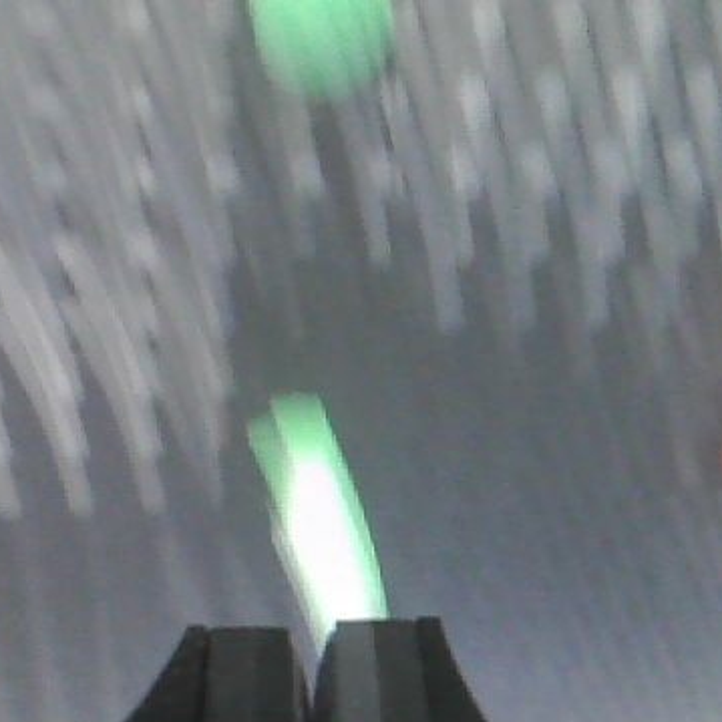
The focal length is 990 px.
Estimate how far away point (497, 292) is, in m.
0.234
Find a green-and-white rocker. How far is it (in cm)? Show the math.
Location: (320, 527)
Endpoints: (272, 534), (362, 504)
Span in pixels = sqrt((362 - 272)^2 + (534 - 504)^2) = 95 px
Real span: about 2.6 cm
Distance = focal length * real span / span in pixels = 990 * 2.6 / 95 = 27.1 cm
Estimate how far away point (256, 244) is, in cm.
21.6
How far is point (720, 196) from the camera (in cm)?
23.0
